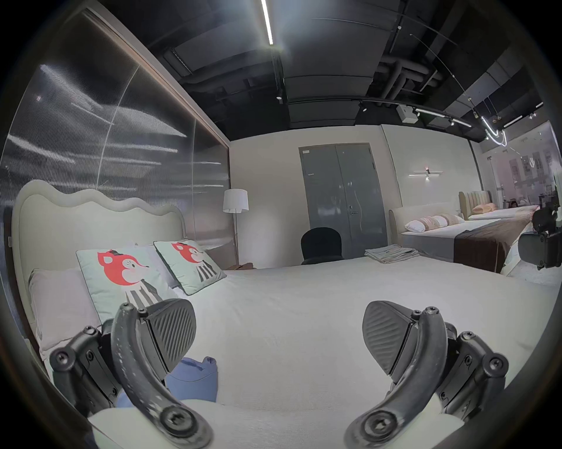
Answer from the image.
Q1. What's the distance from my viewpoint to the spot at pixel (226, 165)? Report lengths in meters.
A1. The spot at pixel (226, 165) sits about 2.94 meters away.

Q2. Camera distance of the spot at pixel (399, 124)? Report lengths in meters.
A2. Depth: 2.71 meters.

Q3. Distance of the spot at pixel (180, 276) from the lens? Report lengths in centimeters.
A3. About 81 centimeters from the camera.

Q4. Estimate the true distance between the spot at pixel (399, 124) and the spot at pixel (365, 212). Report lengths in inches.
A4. Roughly 93 inches.

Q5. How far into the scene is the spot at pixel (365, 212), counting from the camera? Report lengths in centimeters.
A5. Roughly 277 centimeters.

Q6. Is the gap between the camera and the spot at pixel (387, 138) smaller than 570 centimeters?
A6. yes

